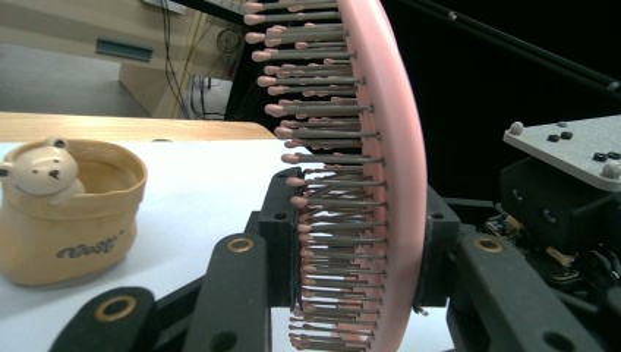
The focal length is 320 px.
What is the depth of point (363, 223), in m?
0.084
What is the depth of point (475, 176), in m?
1.045
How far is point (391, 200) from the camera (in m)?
0.075
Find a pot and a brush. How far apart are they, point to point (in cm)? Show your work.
Pot: pixel (71, 213), depth ≈ 19.1 cm
Brush: pixel (381, 147), depth ≈ 7.4 cm
Difference in the image plane ≈ 16.4 cm
Depth difference = 19.1 − 7.4 = 11.7 cm
Distance = √(difference in the image plane² + depth difference²) = √(16.4² + 11.7²) = 20.1 cm
